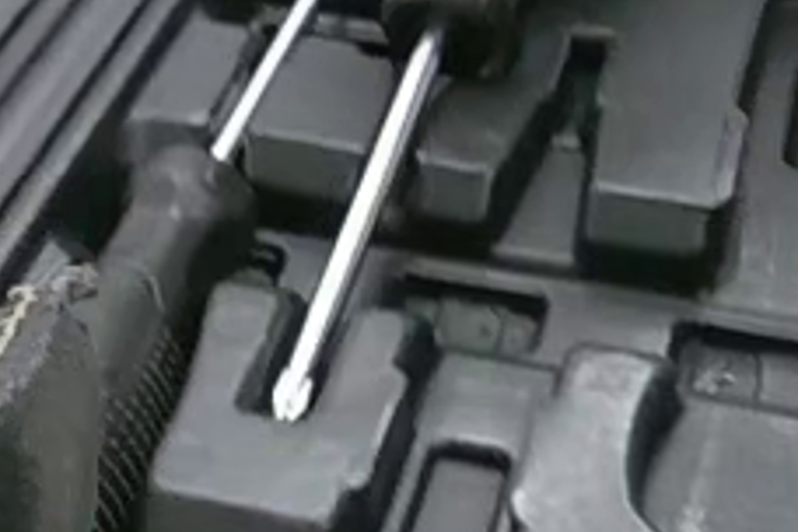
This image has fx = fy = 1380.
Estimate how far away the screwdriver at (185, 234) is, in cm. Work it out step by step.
Physical size ≈ 1.8 cm
Endpoints: (126, 211), (243, 257)
Size in pixels = √((243 − 126)² + (257 − 211)²) = 126 px
Depth = focal length × physical size ÷ size in pixels = 1380 × 1.8 ÷ 126 = 19.7 cm
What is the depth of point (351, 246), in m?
0.20
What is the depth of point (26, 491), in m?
0.08
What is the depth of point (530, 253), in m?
0.21
